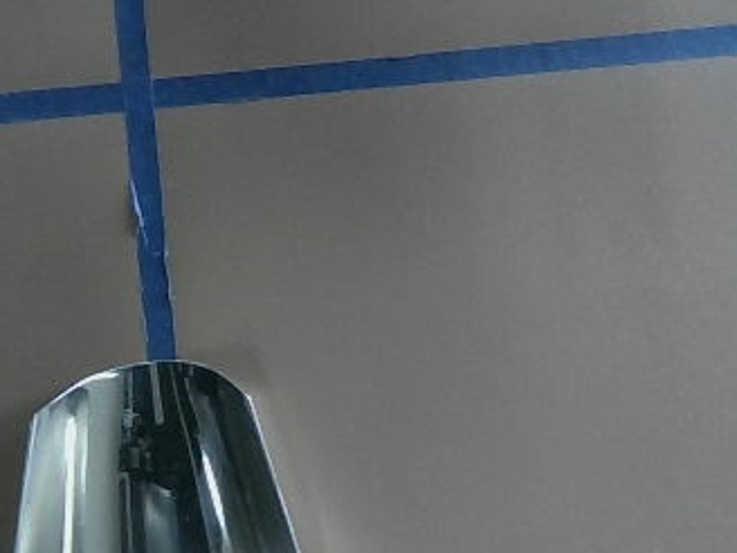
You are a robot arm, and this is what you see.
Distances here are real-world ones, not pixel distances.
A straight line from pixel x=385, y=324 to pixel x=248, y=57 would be 101 mm long.
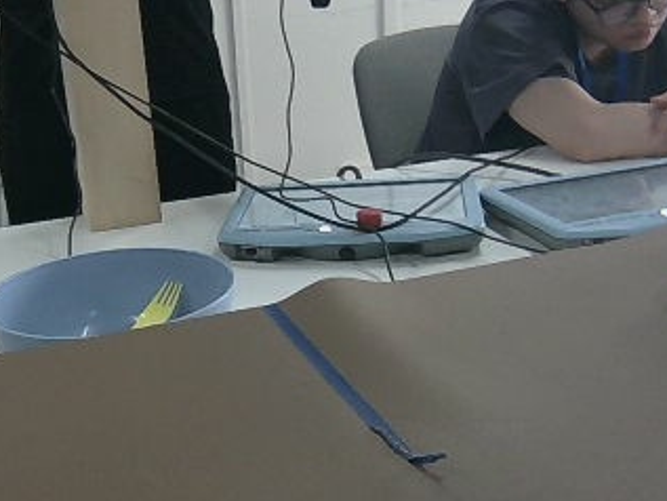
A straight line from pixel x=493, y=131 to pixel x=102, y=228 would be 633 mm long.
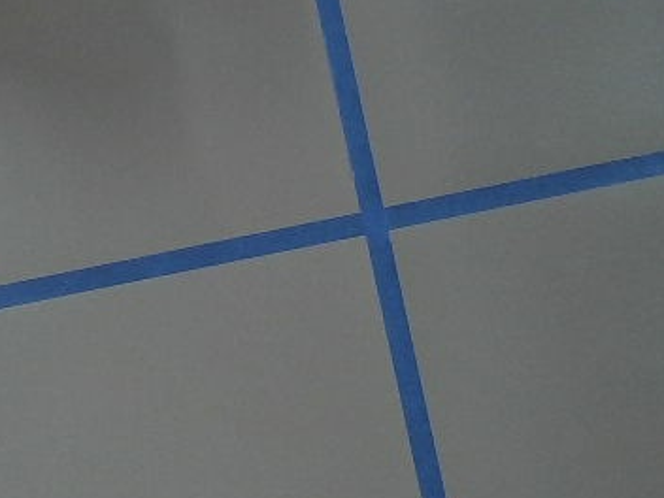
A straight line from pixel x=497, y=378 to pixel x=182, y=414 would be 132 mm long.
